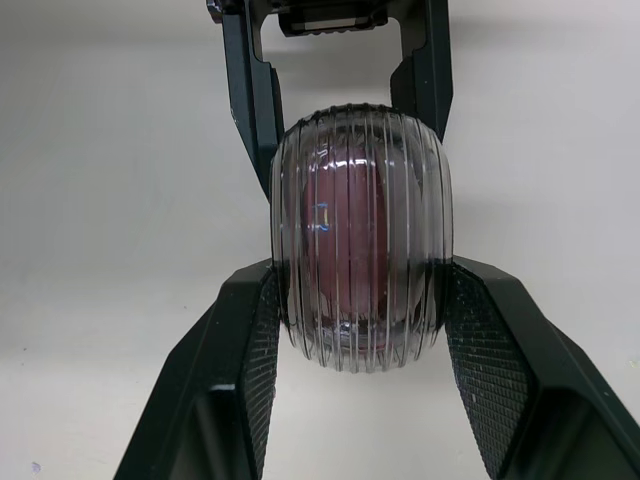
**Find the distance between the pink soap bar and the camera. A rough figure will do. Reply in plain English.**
The distance between the lens and the pink soap bar is 3 inches.

